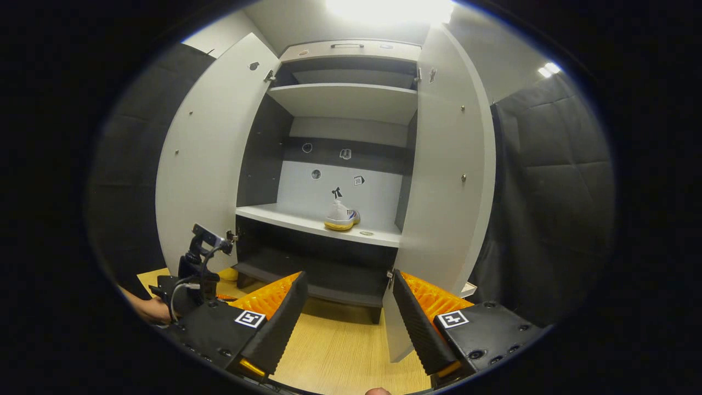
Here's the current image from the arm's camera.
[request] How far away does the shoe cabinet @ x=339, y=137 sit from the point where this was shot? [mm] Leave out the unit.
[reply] 646
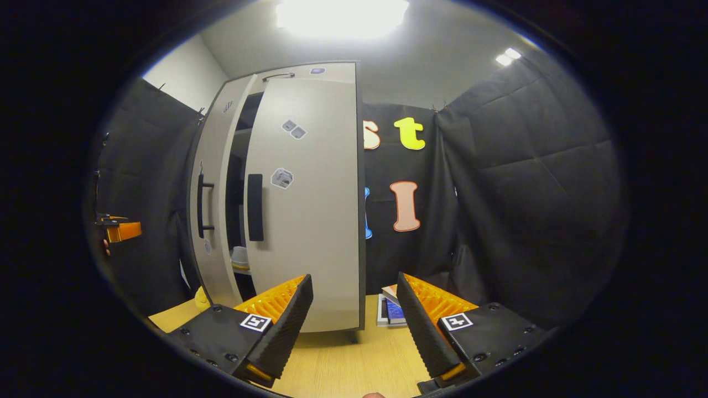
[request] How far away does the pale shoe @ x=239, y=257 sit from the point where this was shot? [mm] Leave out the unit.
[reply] 391
